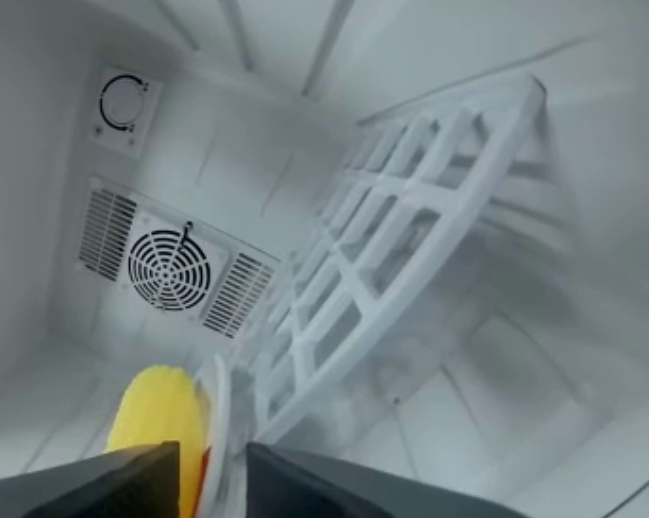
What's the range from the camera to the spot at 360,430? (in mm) The camera is separated from the spot at 360,430 by 287 mm.
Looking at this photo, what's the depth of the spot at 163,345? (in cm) The distance from the camera to the spot at 163,345 is 26.0 cm.
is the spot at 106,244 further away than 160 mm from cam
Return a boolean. True
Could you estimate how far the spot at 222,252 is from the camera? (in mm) From the lens, the spot at 222,252 is about 234 mm away.
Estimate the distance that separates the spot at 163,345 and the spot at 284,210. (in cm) As the crow flies, the spot at 163,345 to the spot at 284,210 is 19.0 cm.
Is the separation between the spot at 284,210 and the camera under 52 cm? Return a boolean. True
